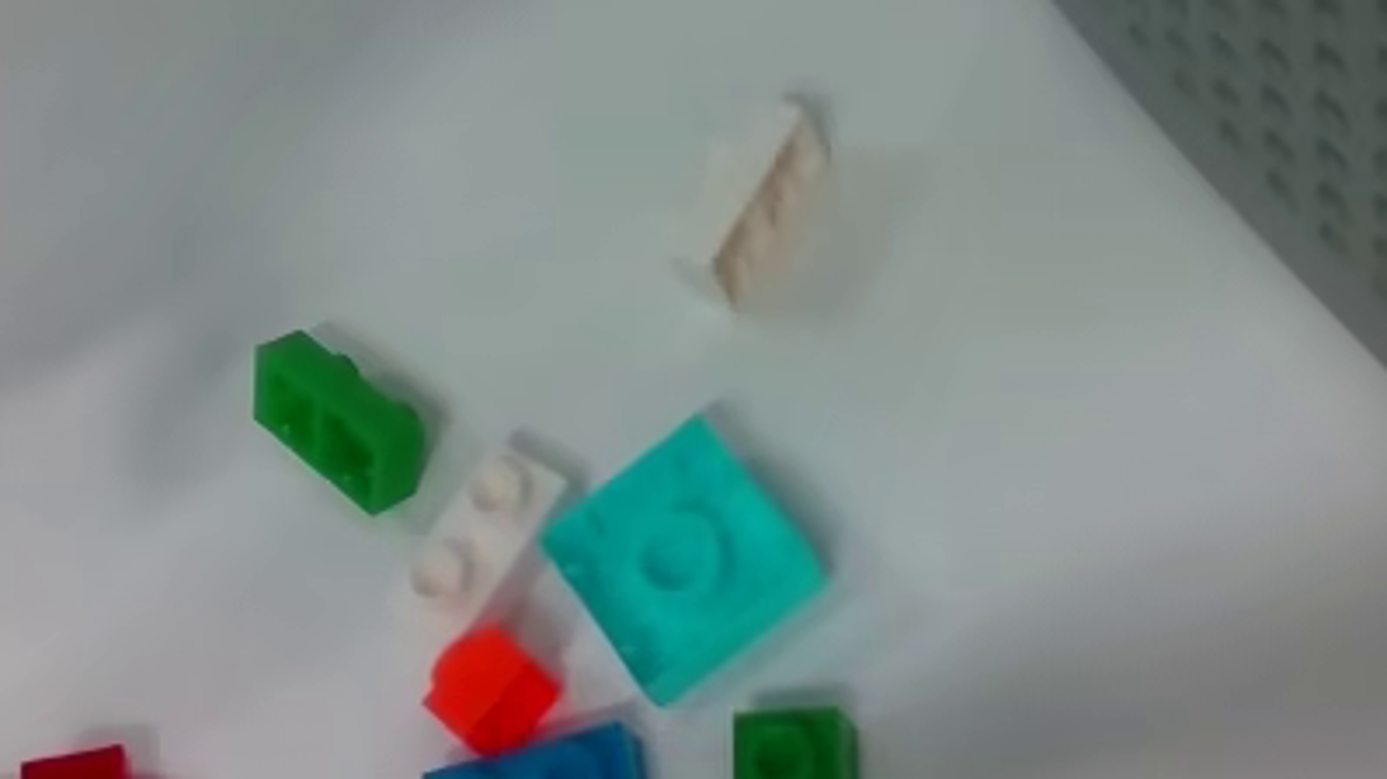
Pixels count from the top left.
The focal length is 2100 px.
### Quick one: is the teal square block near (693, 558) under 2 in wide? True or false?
True.

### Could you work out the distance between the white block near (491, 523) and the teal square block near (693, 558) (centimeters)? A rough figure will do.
Straight line: 3 cm.

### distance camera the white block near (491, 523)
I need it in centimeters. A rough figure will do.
It's about 32 cm away.

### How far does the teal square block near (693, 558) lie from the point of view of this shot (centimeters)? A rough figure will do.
Depth: 31 cm.

